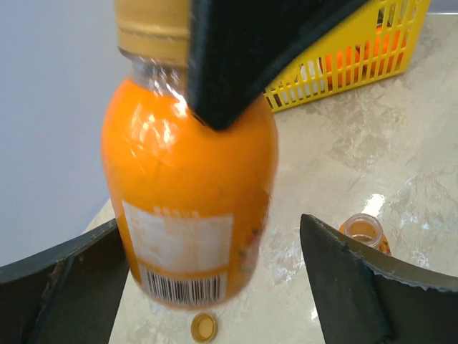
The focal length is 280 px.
Tearing strips off a print of this image starting at its bottom, which of the golden-brown ribbed cap at x=153, y=26 or the bottle at x=189, y=185 is torn away first?
1) the bottle 2) the golden-brown ribbed cap
=> 1)
Which side should I shove the golden-brown ribbed cap at x=153, y=26 from, right or left, so it slides out of the frame across the closer side edge?
1) left 2) right
=> 2)
If you crop this photo from the bottom edge upward, is the golden-brown ribbed cap at x=153, y=26 the last of the two to be cut away, compared with the bottle at x=189, y=185?
1) yes 2) no
=> 1)
